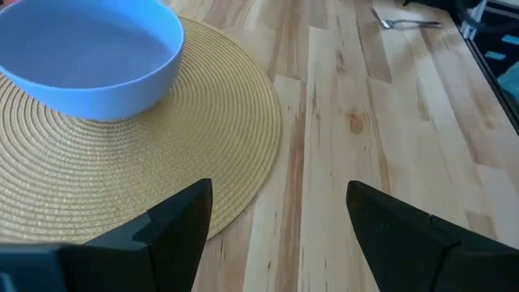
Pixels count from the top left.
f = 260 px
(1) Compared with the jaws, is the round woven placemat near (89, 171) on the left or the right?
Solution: left
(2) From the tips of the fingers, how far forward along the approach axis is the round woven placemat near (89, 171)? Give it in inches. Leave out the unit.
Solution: 4.7
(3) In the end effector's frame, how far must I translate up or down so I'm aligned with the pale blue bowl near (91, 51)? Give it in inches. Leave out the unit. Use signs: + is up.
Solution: 2.3
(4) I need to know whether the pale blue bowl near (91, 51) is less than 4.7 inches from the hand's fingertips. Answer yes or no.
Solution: No
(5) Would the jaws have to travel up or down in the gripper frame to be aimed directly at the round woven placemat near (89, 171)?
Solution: down
